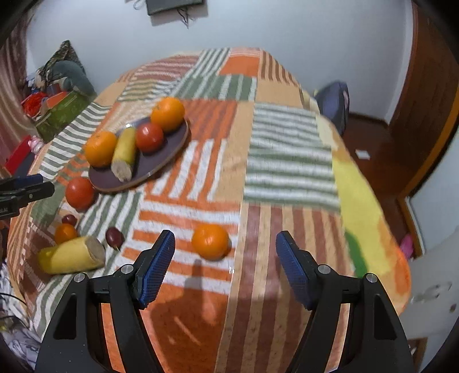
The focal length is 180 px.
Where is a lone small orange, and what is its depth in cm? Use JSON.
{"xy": [210, 242], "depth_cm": 14.9}
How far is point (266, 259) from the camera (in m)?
0.155
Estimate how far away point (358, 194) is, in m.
0.212
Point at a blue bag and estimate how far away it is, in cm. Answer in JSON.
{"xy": [333, 106], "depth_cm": 101.9}
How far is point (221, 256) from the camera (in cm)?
16.1
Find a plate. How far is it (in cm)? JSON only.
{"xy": [161, 161], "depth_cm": 23.0}
